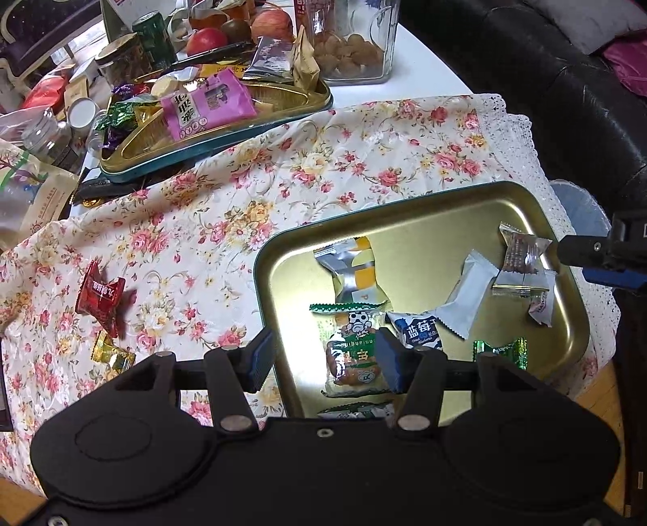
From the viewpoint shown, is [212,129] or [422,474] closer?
[422,474]

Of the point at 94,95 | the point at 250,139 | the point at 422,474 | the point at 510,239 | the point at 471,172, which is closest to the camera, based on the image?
the point at 422,474

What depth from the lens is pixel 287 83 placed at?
0.347m

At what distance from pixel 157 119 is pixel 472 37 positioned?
34.25 inches

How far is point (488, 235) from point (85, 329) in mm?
475

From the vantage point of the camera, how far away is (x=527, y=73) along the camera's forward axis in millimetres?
505

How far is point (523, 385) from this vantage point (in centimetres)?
7.0

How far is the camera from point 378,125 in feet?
1.124

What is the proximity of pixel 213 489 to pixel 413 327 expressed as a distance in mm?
220

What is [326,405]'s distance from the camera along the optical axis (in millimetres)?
240

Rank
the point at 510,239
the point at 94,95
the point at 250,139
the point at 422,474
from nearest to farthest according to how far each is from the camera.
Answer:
the point at 422,474
the point at 510,239
the point at 250,139
the point at 94,95

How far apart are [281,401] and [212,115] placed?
1.022 ft

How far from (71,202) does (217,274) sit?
274 millimetres

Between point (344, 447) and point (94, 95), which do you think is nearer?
point (344, 447)

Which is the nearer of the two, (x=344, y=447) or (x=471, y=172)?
(x=344, y=447)

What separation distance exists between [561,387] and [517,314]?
0.105 meters

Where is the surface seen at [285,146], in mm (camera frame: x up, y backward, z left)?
(133, -323, 47)

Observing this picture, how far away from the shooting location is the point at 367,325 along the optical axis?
0.246m

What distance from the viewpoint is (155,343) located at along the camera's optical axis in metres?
0.262

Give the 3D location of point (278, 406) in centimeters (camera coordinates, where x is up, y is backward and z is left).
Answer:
(-12.4, -23.9, 4.2)

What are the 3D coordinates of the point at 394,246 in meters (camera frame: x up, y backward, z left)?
(0.017, -0.294, -0.067)

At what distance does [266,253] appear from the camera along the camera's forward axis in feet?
0.888

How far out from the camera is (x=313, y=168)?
0.334 m
